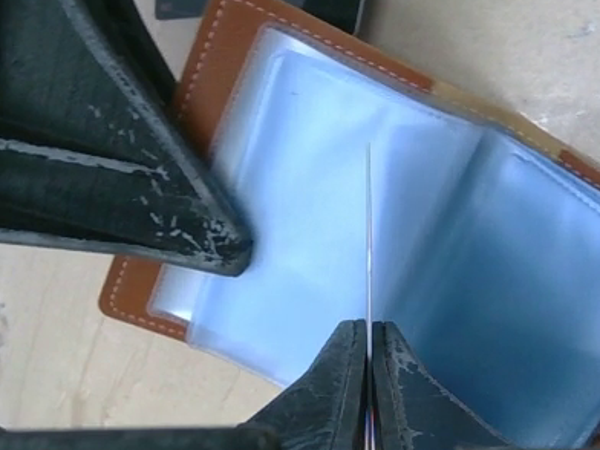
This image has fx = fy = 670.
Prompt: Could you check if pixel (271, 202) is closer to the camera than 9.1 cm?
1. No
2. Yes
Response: 1

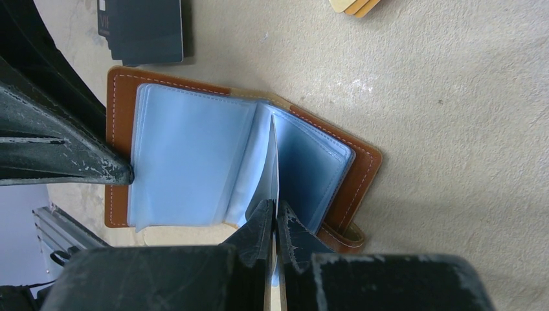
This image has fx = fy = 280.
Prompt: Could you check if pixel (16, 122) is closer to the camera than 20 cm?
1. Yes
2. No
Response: 1

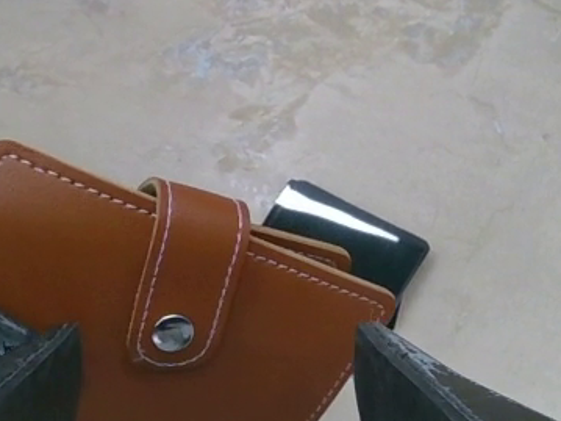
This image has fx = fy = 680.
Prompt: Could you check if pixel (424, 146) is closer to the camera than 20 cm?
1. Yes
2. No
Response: 2

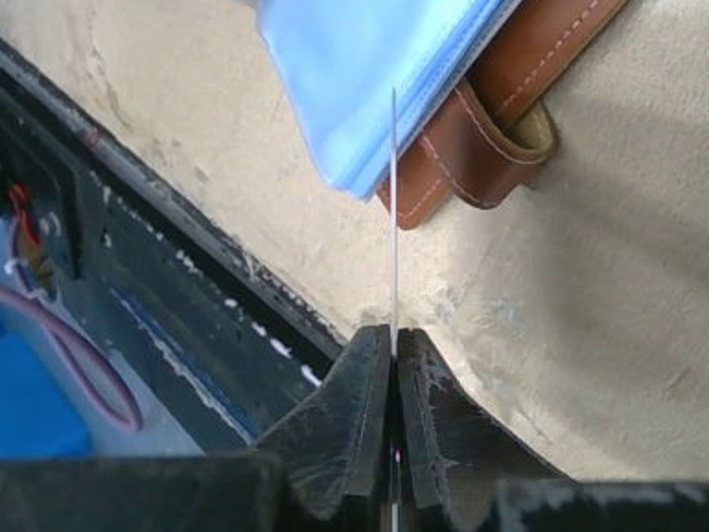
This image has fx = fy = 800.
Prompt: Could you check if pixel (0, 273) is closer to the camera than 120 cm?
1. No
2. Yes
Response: 2

